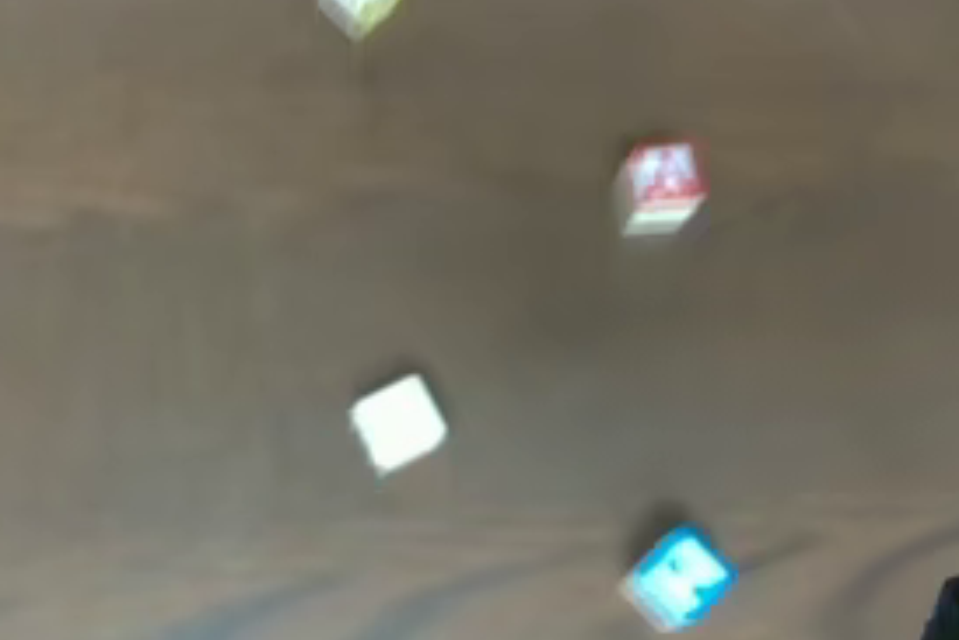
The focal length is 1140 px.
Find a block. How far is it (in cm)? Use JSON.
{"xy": [393, 417], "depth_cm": 50.5}
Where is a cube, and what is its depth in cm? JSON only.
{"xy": [659, 180], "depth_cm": 54.8}
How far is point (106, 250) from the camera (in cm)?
56.7
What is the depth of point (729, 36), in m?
0.612
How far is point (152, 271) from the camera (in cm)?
56.3
